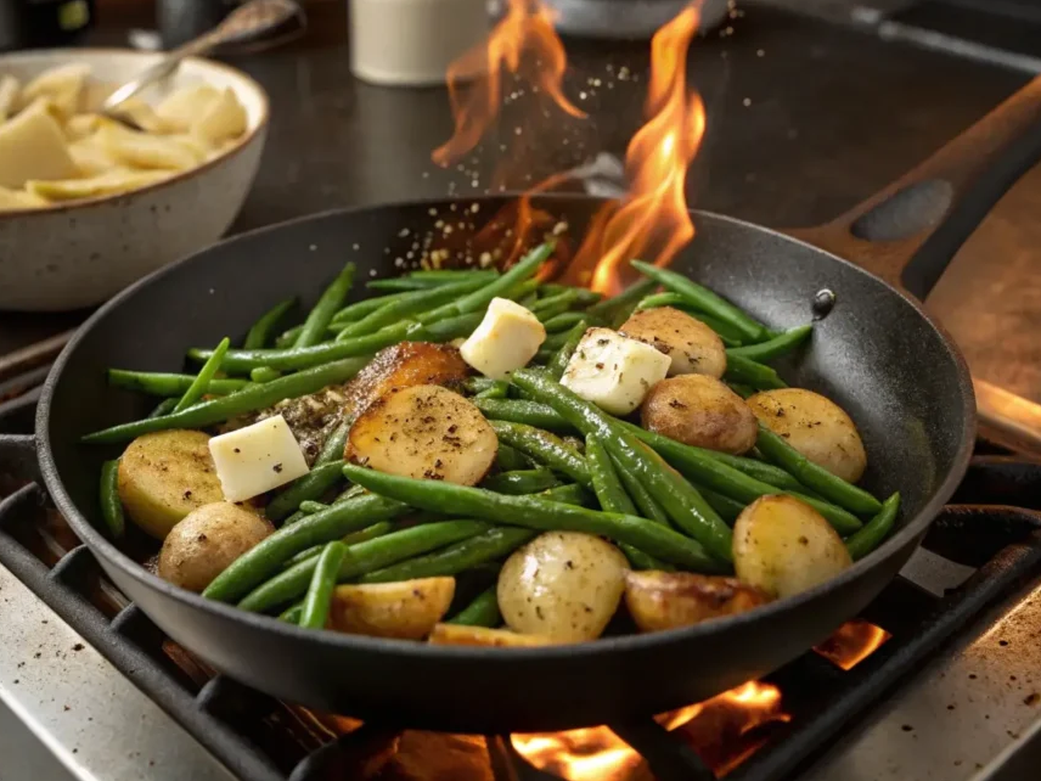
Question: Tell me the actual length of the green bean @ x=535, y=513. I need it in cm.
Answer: 10.7 cm

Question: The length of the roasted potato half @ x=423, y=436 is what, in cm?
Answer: 4.3 cm

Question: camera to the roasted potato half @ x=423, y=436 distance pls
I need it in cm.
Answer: 53.5 cm

